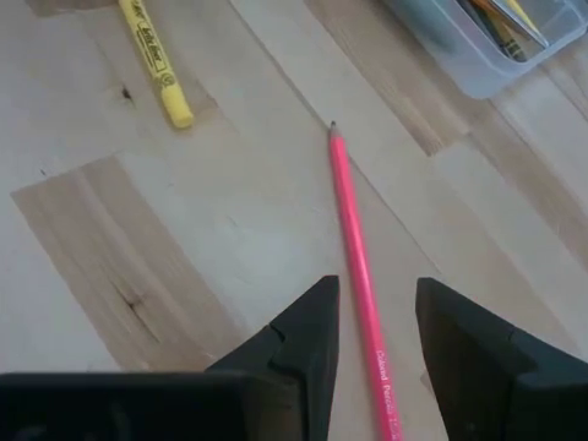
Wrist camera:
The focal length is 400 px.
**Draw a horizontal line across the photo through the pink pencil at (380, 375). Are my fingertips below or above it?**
above

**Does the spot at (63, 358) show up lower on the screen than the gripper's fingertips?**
yes

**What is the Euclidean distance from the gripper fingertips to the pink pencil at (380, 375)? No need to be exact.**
7 centimeters

